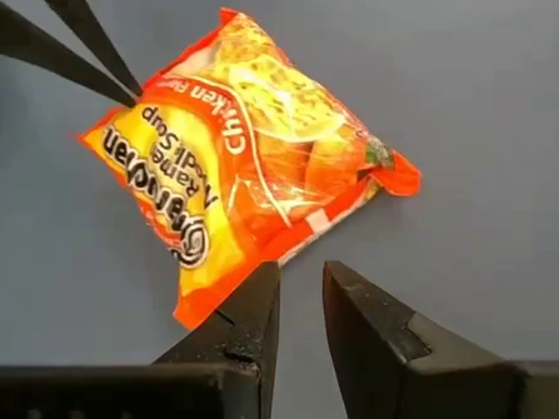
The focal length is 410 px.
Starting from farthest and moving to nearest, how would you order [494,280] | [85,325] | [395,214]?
1. [85,325]
2. [395,214]
3. [494,280]

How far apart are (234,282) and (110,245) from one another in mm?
97

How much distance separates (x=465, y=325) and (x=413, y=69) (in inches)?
4.77

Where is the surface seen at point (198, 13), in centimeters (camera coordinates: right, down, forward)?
(-5.3, -12.7, 26.2)

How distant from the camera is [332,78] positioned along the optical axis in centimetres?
21.3

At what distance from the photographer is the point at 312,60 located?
0.724 feet

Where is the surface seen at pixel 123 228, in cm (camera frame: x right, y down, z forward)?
(-8.6, 1.0, 22.2)

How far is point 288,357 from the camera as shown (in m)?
0.172

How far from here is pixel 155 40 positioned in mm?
266

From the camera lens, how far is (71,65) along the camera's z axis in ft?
0.568

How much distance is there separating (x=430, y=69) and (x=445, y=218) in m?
0.076

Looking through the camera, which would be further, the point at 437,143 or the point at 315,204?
the point at 437,143

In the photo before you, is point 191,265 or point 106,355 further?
point 106,355

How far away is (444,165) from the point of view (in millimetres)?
179

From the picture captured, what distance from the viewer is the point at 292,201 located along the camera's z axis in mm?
161

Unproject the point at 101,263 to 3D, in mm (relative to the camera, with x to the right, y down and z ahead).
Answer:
(-97, 29, 219)

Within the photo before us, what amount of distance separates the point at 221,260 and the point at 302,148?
0.178ft

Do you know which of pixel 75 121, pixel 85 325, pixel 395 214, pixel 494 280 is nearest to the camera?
pixel 494 280

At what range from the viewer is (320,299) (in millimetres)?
176

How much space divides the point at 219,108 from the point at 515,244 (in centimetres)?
13.1

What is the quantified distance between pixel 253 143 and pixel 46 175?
165 millimetres

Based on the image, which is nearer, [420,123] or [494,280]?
[494,280]

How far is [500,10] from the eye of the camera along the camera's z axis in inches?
7.73
